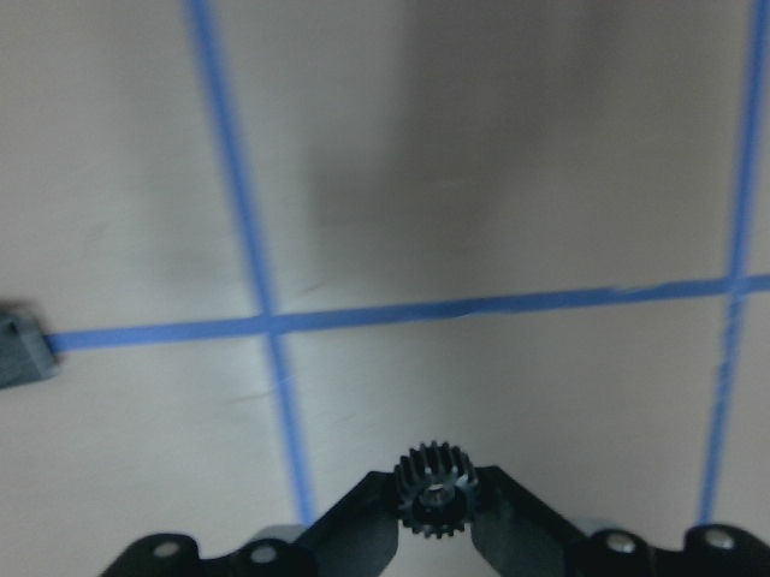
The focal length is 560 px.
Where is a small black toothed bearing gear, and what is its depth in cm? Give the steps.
Pixel: (437, 480)
Edges: (432, 443), (442, 535)
Span in pixels = √((442 - 432)² + (535 - 443)²) = 93 px
Actual span ≈ 2.3 cm
Distance = focal length · actual span / span in pixels = 560 · 2.3 / 93 = 13.8 cm
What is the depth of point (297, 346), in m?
0.283
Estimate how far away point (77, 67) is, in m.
0.228
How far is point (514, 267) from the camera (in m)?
0.280
